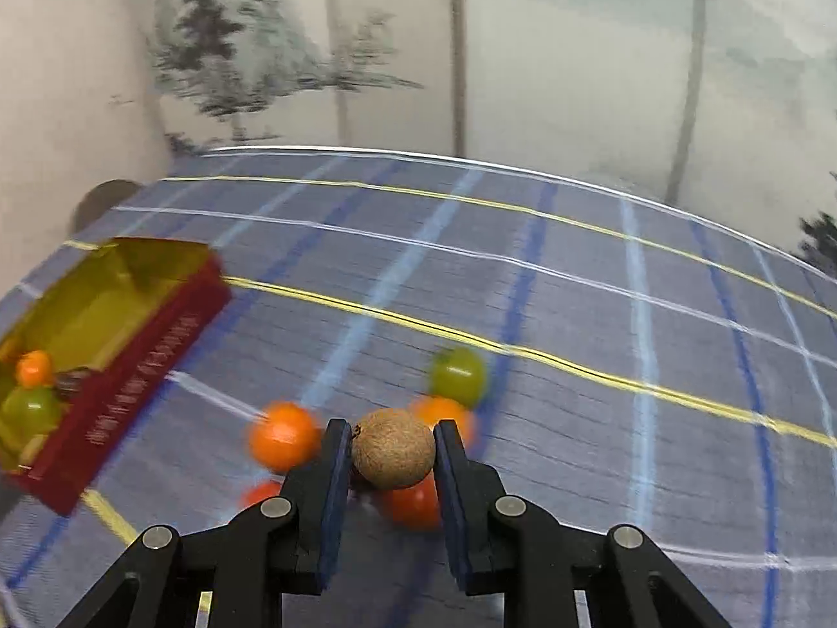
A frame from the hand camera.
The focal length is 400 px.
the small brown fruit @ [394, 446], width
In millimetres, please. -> Maybe 23 millimetres.
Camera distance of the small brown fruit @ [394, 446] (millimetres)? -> 101 millimetres.
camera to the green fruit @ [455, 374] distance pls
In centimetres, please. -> Depth: 20.8 centimetres.
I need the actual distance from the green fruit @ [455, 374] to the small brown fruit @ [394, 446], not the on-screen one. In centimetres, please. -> approx 11.3 centimetres
